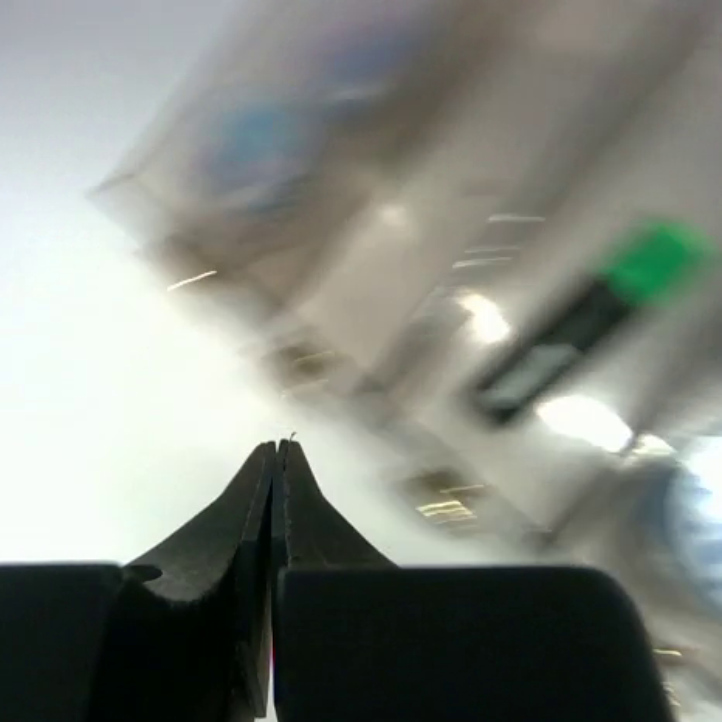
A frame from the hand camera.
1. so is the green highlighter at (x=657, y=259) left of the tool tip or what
No
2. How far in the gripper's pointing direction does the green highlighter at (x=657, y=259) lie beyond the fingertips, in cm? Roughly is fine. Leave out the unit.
11
